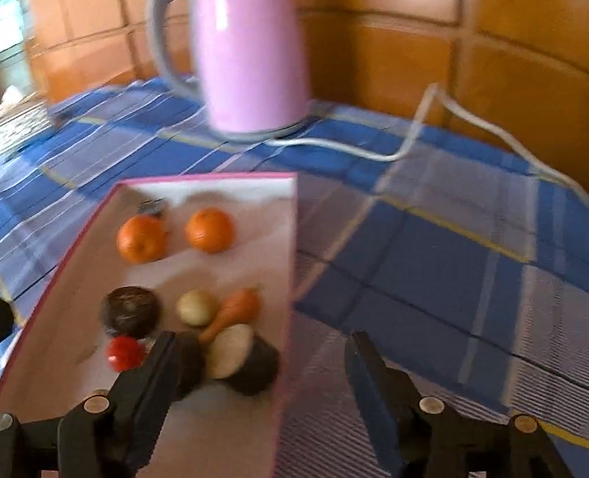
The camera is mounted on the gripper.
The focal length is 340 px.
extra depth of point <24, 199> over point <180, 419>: 21 cm
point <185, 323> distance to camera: 23 cm
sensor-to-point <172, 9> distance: 59 cm
